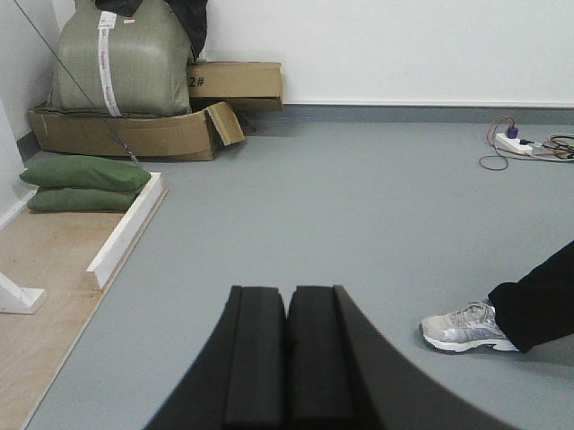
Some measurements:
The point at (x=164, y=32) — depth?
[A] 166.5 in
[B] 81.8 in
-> [B] 81.8 in
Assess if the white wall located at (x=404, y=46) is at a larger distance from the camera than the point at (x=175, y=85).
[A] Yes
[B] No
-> [A] Yes
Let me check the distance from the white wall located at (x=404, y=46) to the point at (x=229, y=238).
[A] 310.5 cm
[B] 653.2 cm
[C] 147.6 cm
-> [C] 147.6 cm
